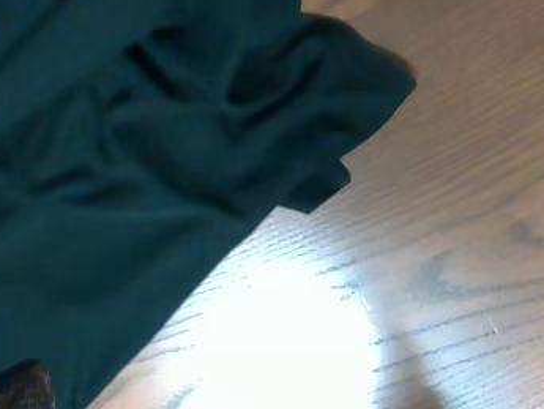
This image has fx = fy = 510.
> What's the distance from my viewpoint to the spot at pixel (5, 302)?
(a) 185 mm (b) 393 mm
b
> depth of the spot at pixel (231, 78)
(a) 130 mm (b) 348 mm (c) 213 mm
b
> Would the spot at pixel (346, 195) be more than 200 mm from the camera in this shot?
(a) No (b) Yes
b
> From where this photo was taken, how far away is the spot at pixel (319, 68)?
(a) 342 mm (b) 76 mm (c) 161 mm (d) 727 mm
a
